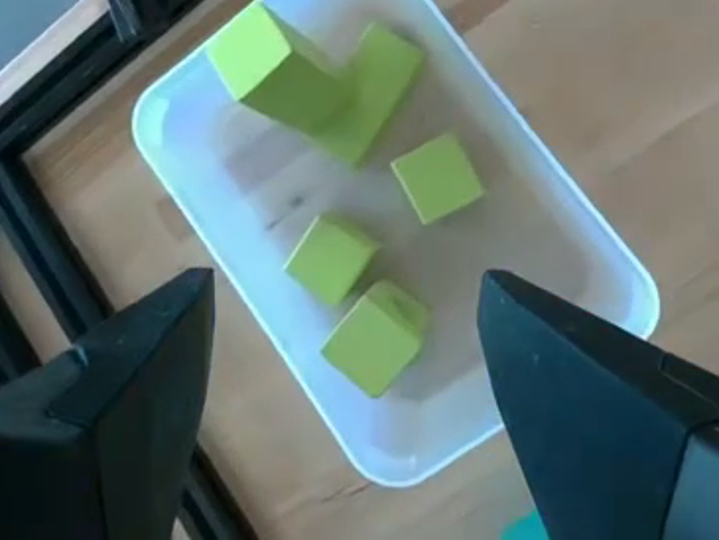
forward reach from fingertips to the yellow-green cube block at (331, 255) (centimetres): 15.6
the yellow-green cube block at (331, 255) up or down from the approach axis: down
